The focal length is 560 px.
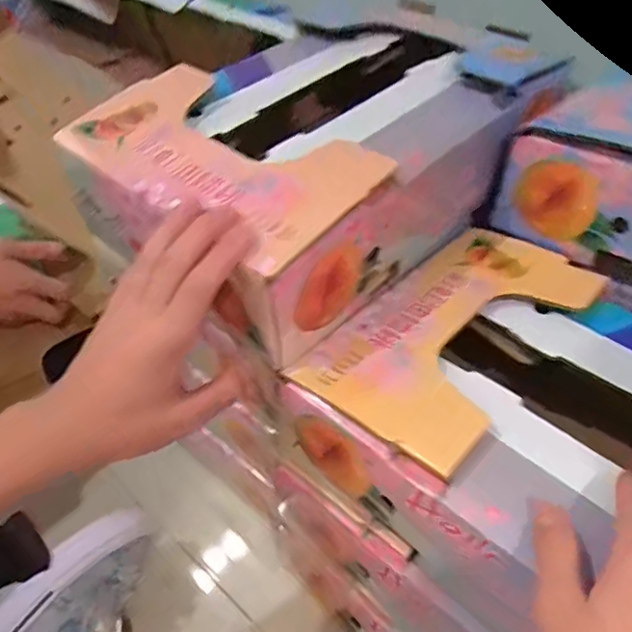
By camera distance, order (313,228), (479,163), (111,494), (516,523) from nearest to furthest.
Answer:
(516,523), (313,228), (479,163), (111,494)

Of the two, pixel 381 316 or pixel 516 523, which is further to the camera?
pixel 381 316

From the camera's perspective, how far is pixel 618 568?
0.828ft

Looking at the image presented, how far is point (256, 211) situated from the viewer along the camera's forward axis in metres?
0.365

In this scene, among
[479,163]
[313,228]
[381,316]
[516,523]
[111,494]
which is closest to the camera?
[516,523]

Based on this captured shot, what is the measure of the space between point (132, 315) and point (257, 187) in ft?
0.399

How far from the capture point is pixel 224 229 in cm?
35.1

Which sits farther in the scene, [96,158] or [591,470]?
[96,158]

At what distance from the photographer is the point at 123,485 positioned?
2.133 feet

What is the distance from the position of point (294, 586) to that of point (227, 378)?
1.024 feet

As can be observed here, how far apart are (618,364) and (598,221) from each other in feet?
0.385

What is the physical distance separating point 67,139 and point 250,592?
456 millimetres

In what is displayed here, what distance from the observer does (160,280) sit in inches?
13.53

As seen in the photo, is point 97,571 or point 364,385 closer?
point 364,385

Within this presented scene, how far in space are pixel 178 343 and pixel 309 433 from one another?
121mm

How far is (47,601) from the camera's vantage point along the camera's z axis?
0.456 m

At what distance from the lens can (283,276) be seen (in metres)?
0.342

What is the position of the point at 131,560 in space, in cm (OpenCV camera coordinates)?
(-16.3, 21.5, 49.6)

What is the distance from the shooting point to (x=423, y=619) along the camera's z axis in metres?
0.405

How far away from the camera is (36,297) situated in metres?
0.598

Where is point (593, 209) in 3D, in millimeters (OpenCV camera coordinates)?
(223, -85, 451)

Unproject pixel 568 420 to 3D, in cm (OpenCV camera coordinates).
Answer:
(19.7, 8.1, 43.8)

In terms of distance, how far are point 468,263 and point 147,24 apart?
1.477 metres
